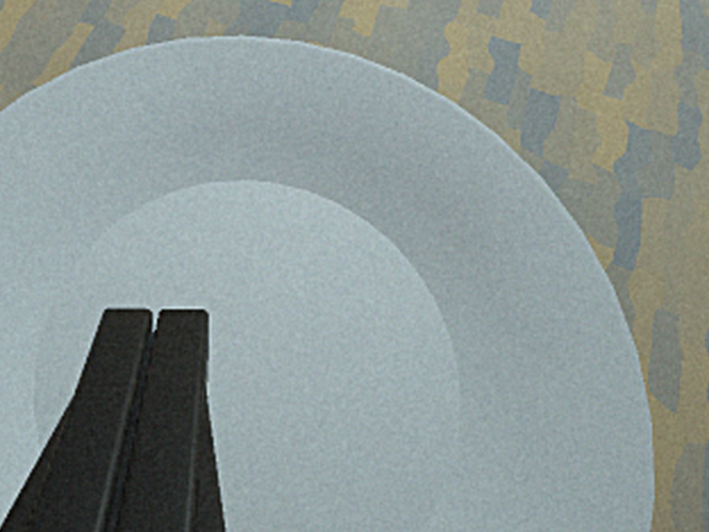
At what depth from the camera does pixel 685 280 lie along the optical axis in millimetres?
297

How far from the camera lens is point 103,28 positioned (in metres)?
0.272

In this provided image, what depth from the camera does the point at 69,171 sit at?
23.3 cm

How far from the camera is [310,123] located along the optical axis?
26.5 centimetres

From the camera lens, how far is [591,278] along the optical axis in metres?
0.258

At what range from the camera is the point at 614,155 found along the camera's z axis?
1.022 ft

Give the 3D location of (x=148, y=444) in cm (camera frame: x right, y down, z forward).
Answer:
(-2.1, 1.8, 6.8)

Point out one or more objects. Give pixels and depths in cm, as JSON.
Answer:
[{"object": "plate", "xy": [339, 385], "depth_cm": 24.2}]

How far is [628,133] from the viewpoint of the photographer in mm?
318

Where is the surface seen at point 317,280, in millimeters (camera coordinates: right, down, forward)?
(-15, 5, 253)

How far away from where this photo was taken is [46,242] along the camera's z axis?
22.7cm
